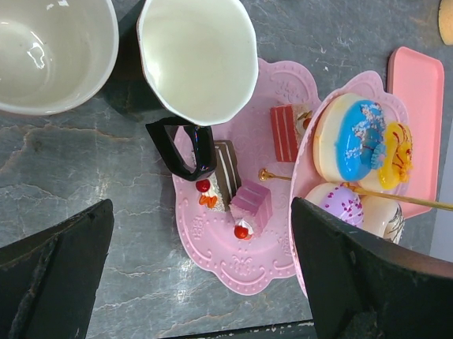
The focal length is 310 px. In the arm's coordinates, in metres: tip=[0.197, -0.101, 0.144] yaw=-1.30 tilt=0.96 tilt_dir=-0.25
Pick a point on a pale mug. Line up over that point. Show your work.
Pale mug: pixel (32, 41)
Going straight down, the gripper lands at: (108, 182)
Error right in the picture ≈ -0.054 m
Error up in the picture ≈ 0.104 m
Picture right, in the arm's axes = (cos(yaw), sin(yaw)) = (cos(-1.30), sin(-1.30)) = (0.267, -0.964)
Picture up, in the arm's axes = (-sin(yaw), cos(yaw)) = (0.964, 0.267)
Move = error right × picture right + error up × picture up = -0.054 × (0.267, -0.964) + 0.104 × (0.964, 0.267) = (0.086, 0.080) m
Target = tip + move = (0.197, -0.101) + (0.086, 0.080) = (0.283, -0.021) m
Distance to move = √(0.086² + 0.080²) = 0.117 m
Already lined up (within 0.02 m)? 0.117 ≥ 0.02, so no
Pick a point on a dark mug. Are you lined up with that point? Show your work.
Dark mug: pixel (201, 135)
Going straight down, the gripper lands at: (108, 182)
Error right in the picture ≈ 0.027 m
Error up in the picture ≈ 0.037 m
Picture right, in the arm's axes = (cos(yaw), sin(yaw)) = (cos(-1.30), sin(-1.30)) = (0.267, -0.964)
Picture up, in the arm's axes = (-sin(yaw), cos(yaw)) = (0.964, 0.267)
Move = error right × picture right + error up × picture up = 0.027 × (0.267, -0.964) + 0.037 × (0.964, 0.267) = (0.043, -0.016) m
Target = tip + move = (0.197, -0.101) + (0.043, -0.016) = (0.240, -0.117) m
Distance to move = √(0.043² + (-0.016)²) = 0.046 m
Lined up (within 0.02 m)? 0.046 ≥ 0.02, so no
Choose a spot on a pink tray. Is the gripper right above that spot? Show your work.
Pink tray: pixel (245, 265)
Going straight down, the gripper lands at: (108, 182)
Error right in the picture ≈ 0.150 m
Error up in the picture ≈ -0.106 m
Picture right, in the arm's axes = (cos(yaw), sin(yaw)) = (cos(-1.30), sin(-1.30)) = (0.267, -0.964)
Picture up, in the arm's axes = (-sin(yaw), cos(yaw)) = (0.964, 0.267)
Move = error right × picture right + error up × picture up = 0.150 × (0.267, -0.964) + (-0.106) × (0.964, 0.267) = (-0.062, -0.173) m
Target = tip + move = (0.197, -0.101) + (-0.062, -0.173) = (0.135, -0.274) m
Distance to move = √((-0.062)² + (-0.173)²) = 0.184 m
Lined up (within 0.02 m)? 0.184 ≥ 0.02, so no
